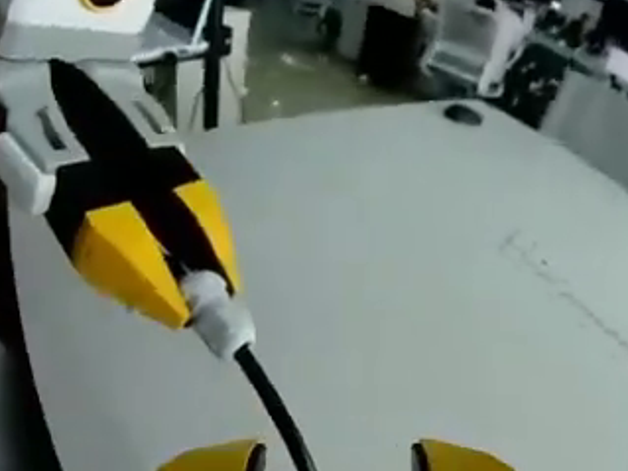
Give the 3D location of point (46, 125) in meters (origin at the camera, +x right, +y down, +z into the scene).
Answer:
(-0.100, -0.042, 0.129)

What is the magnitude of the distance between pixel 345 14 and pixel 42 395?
438.3 centimetres

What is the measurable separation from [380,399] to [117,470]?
0.22m

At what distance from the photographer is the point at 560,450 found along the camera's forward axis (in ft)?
0.97

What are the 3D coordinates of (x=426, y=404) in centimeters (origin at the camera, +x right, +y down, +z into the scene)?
(9.7, 14.6, 33.0)

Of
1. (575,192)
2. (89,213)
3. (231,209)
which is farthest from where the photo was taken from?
(575,192)

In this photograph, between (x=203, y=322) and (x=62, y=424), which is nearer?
(x=203, y=322)

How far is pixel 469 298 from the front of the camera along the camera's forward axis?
44.8 cm

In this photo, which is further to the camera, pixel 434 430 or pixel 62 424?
pixel 434 430

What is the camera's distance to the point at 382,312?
0.41 m

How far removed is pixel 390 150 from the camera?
2.387 ft

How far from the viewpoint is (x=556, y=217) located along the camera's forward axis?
0.65m

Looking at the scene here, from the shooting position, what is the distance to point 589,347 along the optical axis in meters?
0.41

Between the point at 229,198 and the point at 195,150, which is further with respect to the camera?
the point at 195,150

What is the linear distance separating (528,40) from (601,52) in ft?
3.16

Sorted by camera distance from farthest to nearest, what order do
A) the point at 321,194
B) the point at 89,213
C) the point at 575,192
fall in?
1. the point at 575,192
2. the point at 321,194
3. the point at 89,213

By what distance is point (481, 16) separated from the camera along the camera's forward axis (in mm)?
2250

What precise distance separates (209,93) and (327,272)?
1.739 ft

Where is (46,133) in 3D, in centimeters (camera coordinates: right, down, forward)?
(-9.9, -3.8, 12.7)

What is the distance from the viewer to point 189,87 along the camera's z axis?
6.444 ft

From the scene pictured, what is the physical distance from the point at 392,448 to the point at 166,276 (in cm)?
24.8

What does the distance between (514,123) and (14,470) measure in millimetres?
1252

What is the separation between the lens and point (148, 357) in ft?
1.07
